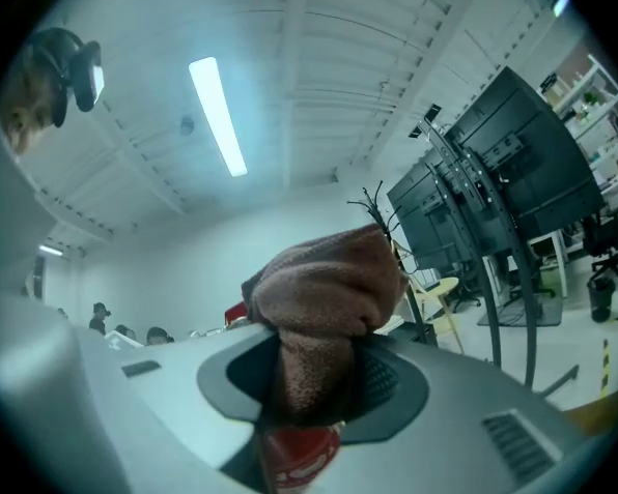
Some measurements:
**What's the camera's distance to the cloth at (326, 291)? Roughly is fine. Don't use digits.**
Eight centimetres.

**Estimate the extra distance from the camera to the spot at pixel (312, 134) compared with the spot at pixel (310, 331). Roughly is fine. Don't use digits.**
One hundred sixty-eight centimetres.

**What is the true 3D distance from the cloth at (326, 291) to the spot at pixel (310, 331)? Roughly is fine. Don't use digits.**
Two centimetres.

